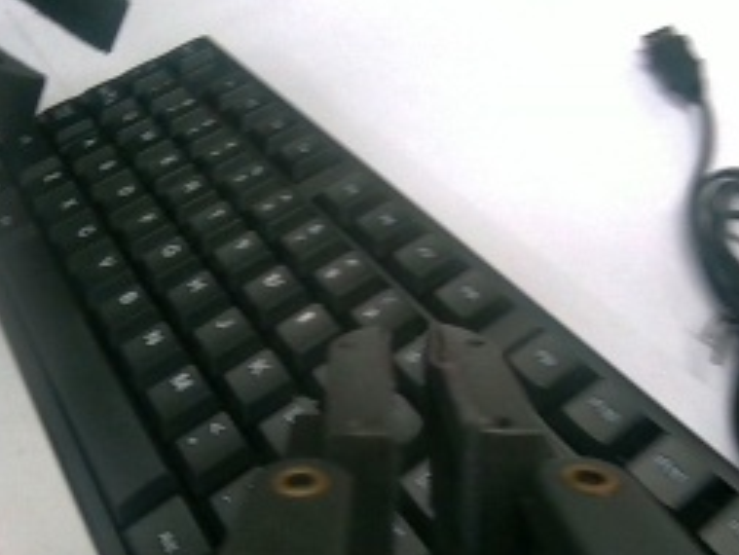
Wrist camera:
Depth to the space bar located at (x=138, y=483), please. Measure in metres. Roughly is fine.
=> 0.15
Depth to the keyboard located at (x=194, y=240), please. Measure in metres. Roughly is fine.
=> 0.21
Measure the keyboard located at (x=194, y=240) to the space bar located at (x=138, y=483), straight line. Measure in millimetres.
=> 85
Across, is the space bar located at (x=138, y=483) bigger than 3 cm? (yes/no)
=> no
